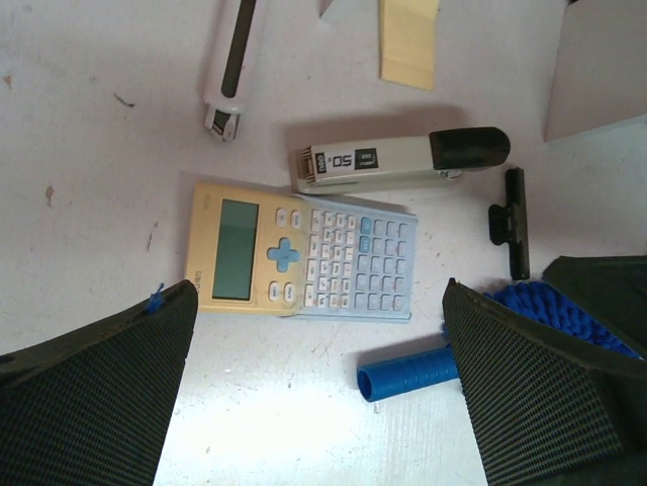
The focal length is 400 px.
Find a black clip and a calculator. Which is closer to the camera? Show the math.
Black clip: pixel (509, 222), depth ≈ 34.1 cm
Calculator: pixel (270, 253), depth ≈ 24.7 cm
Depths: 24.7 < 34.1
Closer to the camera: calculator
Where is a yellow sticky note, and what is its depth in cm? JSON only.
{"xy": [407, 20], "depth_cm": 30.9}
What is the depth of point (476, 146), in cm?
26.7
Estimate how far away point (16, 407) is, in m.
0.064
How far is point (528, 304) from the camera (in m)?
0.331
